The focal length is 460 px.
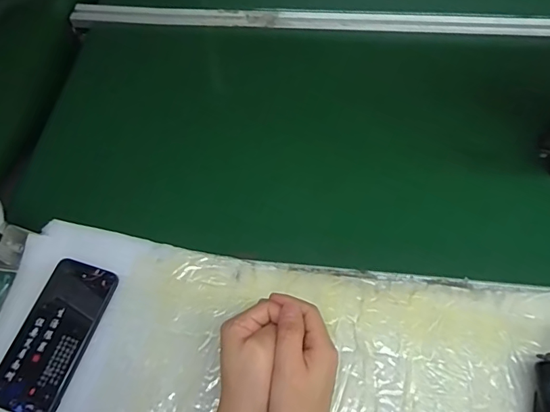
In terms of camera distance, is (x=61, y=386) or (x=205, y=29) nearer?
(x=61, y=386)

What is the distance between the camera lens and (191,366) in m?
0.488

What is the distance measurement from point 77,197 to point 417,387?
53.2cm

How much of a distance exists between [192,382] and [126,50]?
49.7cm

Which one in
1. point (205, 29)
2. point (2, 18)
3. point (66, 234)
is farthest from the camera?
point (2, 18)

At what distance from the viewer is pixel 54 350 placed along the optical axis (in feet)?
1.612

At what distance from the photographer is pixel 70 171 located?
67.9 centimetres

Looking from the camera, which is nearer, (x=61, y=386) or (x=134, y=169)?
(x=61, y=386)

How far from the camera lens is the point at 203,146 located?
78.6 cm

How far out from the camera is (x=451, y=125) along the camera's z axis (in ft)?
2.471

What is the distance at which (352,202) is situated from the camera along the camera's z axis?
0.826 meters

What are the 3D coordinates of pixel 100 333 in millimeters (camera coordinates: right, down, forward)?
(-190, 137, 506)

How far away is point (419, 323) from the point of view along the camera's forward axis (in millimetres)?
495

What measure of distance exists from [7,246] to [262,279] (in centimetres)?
30.4

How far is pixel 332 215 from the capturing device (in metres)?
0.837

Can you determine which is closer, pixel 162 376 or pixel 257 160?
pixel 162 376

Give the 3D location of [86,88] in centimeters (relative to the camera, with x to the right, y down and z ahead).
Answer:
(-29.0, -18.1, 68.3)

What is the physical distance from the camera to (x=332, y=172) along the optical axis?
32.70 inches

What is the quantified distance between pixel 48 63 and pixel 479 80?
0.712 meters

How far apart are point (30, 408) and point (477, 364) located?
446 millimetres

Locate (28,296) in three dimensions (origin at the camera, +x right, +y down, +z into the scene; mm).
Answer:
(-278, 100, 519)

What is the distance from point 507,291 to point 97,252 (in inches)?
18.43

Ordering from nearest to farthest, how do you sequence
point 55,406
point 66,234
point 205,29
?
1. point 55,406
2. point 66,234
3. point 205,29
